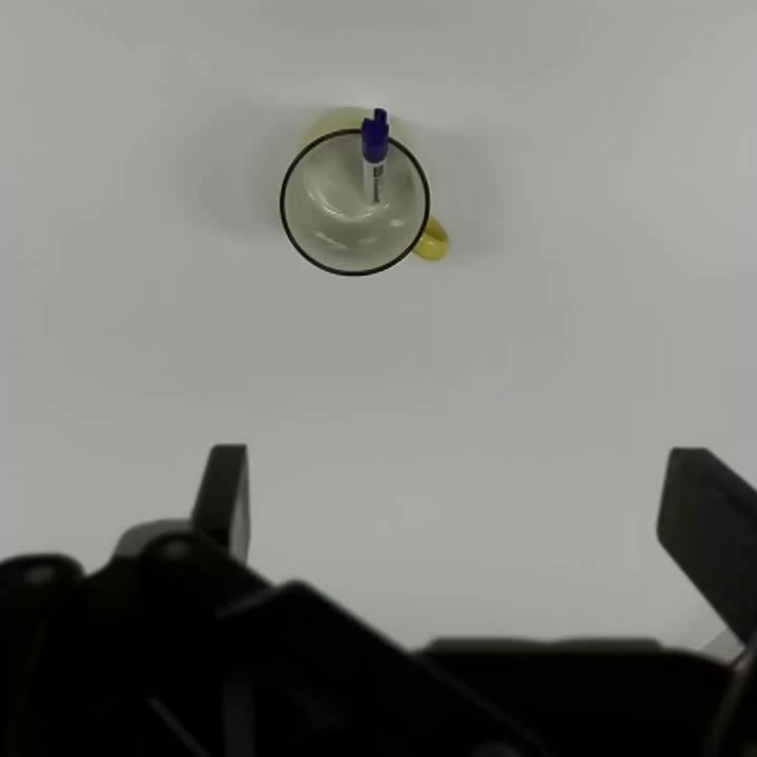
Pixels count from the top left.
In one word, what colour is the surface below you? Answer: White
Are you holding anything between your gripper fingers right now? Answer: No, there is nothing between my gripper fingers.
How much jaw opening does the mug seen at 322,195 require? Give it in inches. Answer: 3.9 in.
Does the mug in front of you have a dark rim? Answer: Yes, the mug has a dark rim.
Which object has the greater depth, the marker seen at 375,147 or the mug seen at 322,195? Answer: The mug.
